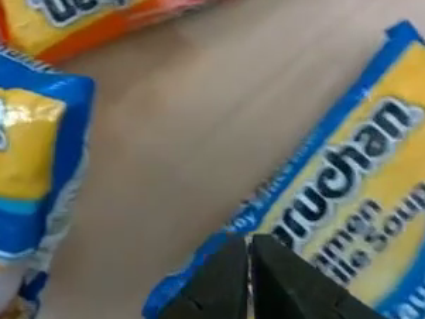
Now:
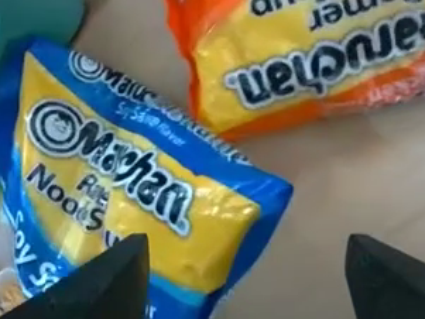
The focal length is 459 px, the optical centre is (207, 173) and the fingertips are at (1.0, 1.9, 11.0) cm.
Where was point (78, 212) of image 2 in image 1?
out of view
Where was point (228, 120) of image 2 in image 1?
[40, 42]
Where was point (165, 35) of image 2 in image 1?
out of view
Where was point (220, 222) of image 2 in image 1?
[34, 126]
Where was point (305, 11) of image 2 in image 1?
out of view
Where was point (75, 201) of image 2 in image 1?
out of view
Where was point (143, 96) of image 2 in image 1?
out of view
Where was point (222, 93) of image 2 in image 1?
[28, 15]
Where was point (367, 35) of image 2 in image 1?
out of view
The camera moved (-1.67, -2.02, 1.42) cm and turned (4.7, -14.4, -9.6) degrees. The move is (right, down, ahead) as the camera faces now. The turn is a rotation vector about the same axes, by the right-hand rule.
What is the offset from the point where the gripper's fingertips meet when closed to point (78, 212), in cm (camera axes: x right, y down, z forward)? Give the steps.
Match in image 1: out of view, so can't triangulate
Depth by eye ≈ 16.1 cm
Right of the camera = (x - centre x) · depth / focal length = (78 - 207) · 16.1 / 459 = -4.5 cm
Down from the camera = (y - centre y) · depth / focal length = (212 - 173) · 16.1 / 459 = 1.4 cm
Offset = (right, down, depth) - fingertips = (-4.5, 1.4, 16.1) - (1.0, 1.9, 11.0) = (-5.5, -0.5, 5.1) cm
If I closed now, would that point be between the fingertips? no
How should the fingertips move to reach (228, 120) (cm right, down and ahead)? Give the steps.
Match in image 1: (40, 42)
Lens distortion: small
Without the rotation = (40, 42) rotated by (-4.7, 14.4, 9.6) degrees = (183, 73)
Shift in y = 73 - 120 = -47 px
Pixels from centre = 73 - 173 = -100 px
Depth = (focal length · move down - pixels from centre · move ahead) / shift = (459 · (-2.02) - (-100) · 1.42) / (-47) = (-927.18 - (-142)) / (-47) = -785.18 / (-47) = 16.7 cm
Right of the camera = (x - centre x) · depth / focal length = (228 - 207) · 16.7 / 459 = 0.8 cm
Down from the camera = (y - centre y) · depth / focal length = (120 - 173) · 16.7 / 459 = -1.9 cm
Offset = (right, down, depth) - fingertips = (0.8, -1.9, 16.7) - (1.0, 1.9, 11.0) = (-0.2, -3.8, 5.7) cm
If I closed now, would that point be between the fingertips? no
